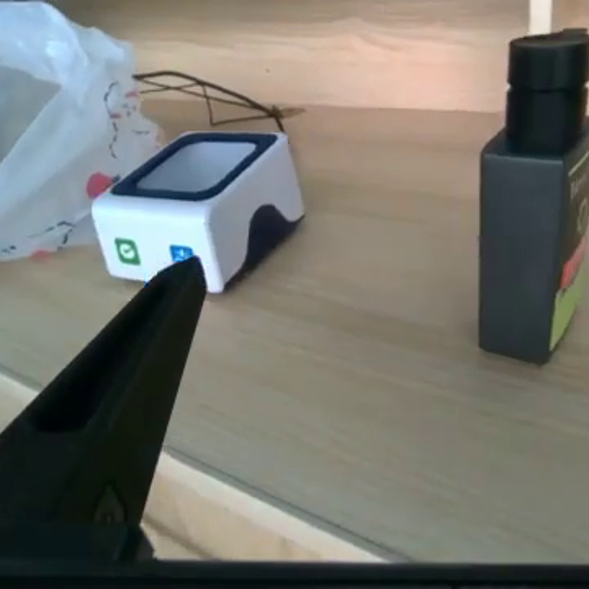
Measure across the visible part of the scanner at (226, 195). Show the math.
Real span ≈ 13.8 cm
Edge pixels: (115, 276), (290, 149)
Span in pixels = √((290 − 115)² + (276 − 149)²) = 216 px
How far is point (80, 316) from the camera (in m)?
0.311
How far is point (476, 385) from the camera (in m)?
0.232
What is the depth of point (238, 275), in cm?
33.7
